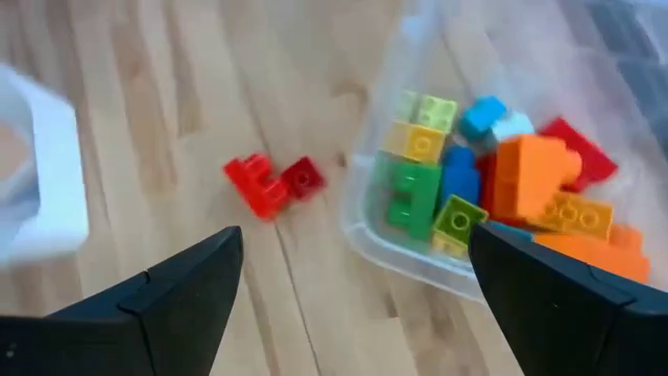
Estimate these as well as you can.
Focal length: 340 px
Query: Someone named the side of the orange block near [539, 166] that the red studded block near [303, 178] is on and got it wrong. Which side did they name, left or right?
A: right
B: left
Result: A
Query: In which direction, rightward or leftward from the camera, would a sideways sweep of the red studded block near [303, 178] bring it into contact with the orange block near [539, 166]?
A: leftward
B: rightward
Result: B
